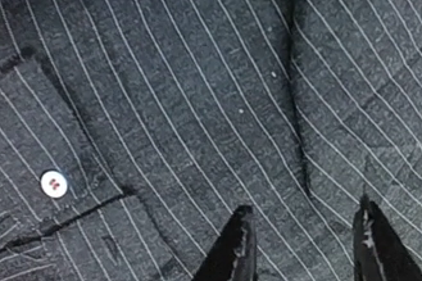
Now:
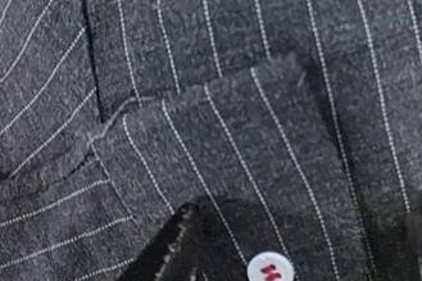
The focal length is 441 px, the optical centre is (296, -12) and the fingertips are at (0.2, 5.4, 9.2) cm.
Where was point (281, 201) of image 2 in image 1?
[48, 139]
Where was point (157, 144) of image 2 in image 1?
out of view
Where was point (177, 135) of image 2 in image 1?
out of view
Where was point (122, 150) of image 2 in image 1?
out of view
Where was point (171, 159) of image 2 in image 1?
out of view
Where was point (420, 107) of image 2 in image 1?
[106, 71]
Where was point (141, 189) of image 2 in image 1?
out of view
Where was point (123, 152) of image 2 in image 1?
out of view
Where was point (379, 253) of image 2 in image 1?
[107, 159]
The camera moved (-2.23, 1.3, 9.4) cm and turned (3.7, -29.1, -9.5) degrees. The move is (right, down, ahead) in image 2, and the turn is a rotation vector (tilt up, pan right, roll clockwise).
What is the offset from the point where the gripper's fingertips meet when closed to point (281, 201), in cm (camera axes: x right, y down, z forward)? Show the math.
In image 1: (48, 139)
Lens distortion: large, but it mostly cancels out here
Without the rotation = (48, 139) rotated by (-3.7, 29.1, 9.5) degrees = (271, 127)
Shift in y = 127 - 201 = -74 px
Pixels from centre = 127 - (-12) = 139 px
Depth = (focal length · move down - pixels from centre · move ahead) / shift = (441 · 1.3 - 139 · 9.4) / (-74) = (573.3 - 1306.6) / (-74) = -733.3 / (-74) = 9.9 cm
Right of the camera ≈ -0.4 cm
Down from the camera ≈ 5.2 cm
Offset = (right, down, depth) - fingertips = (-0.4, 5.2, 9.9) - (0.2, 5.4, 9.2) = (-0.6, -0.2, 0.7) cm
Between the fingers? maybe
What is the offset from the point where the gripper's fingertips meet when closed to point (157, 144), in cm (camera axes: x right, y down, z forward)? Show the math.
In image 1: out of view, so can't triangulate
Estimated depth ≈ 9.6 cm
Right of the camera ≈ -3.3 cm
Down from the camera ≈ 3.6 cm
Offset = (right, down, depth) - fingertips = (-3.3, 3.6, 9.6) - (0.2, 5.4, 9.2) = (-3.5, -1.8, 0.4) cm
Between the fingers? maybe
